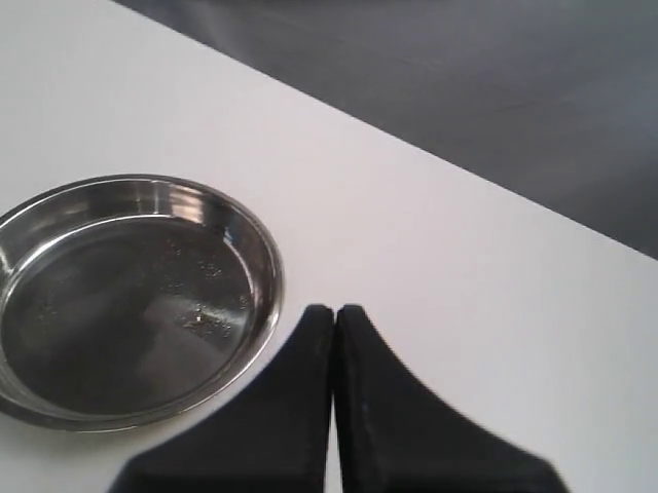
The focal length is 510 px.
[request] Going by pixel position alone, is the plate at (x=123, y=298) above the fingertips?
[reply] Yep.
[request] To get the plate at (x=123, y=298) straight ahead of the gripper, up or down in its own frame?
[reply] Down.
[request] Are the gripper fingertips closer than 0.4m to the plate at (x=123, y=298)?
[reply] Yep.
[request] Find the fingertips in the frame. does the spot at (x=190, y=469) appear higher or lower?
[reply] Lower.
